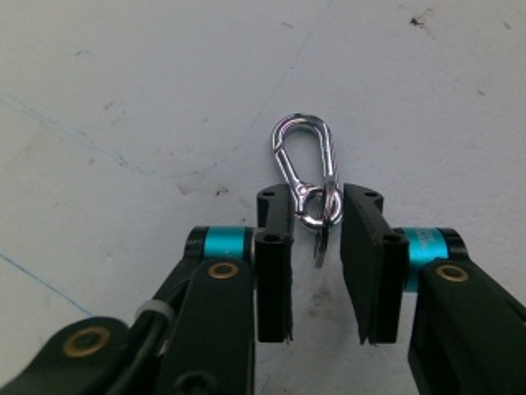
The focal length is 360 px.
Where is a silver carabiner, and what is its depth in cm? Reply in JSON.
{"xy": [298, 122], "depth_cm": 14.4}
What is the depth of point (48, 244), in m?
0.136
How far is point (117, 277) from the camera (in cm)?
13.0
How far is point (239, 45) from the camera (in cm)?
16.2
